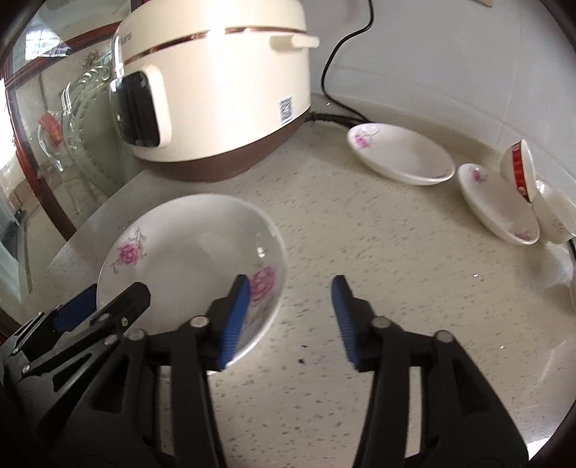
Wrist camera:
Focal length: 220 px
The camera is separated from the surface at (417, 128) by 32 centimetres.
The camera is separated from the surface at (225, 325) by 8 centimetres.
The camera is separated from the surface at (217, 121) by 17 centimetres.
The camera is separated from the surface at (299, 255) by 17 centimetres.
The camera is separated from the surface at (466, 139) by 28 centimetres.
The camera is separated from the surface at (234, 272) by 15 centimetres.
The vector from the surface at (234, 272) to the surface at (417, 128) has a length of 37 centimetres.
